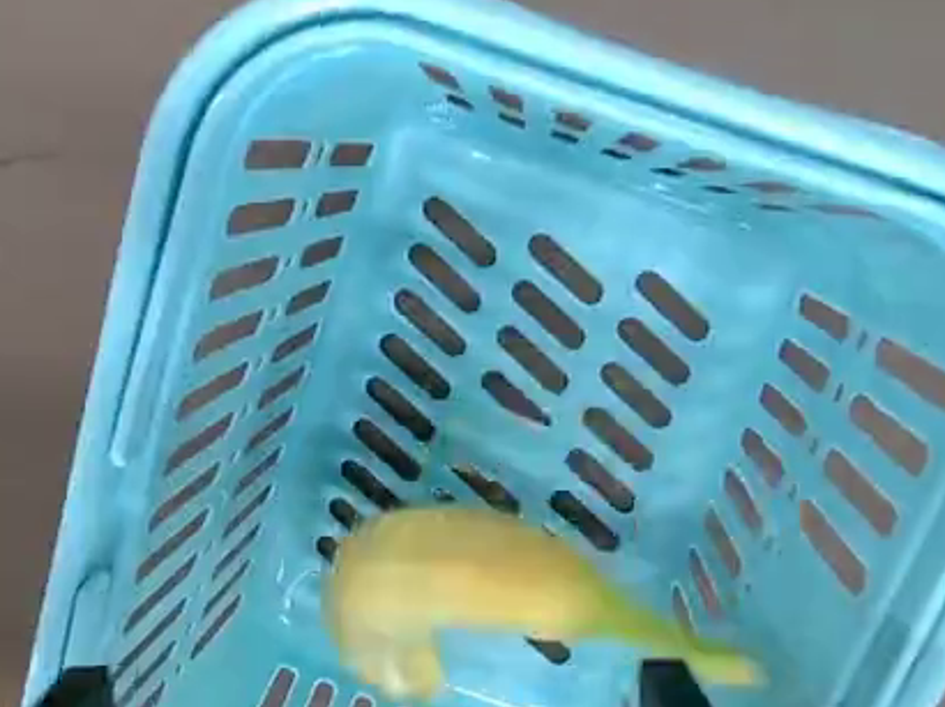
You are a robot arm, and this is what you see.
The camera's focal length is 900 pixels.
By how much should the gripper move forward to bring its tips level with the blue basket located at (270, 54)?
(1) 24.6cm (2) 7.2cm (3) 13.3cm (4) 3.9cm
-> 4
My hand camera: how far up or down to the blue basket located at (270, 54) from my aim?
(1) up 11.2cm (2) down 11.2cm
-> 1
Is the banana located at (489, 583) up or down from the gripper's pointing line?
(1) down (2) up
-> 1
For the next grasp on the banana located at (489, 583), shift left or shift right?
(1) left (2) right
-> 2
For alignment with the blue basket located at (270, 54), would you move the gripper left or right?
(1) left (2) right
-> 1
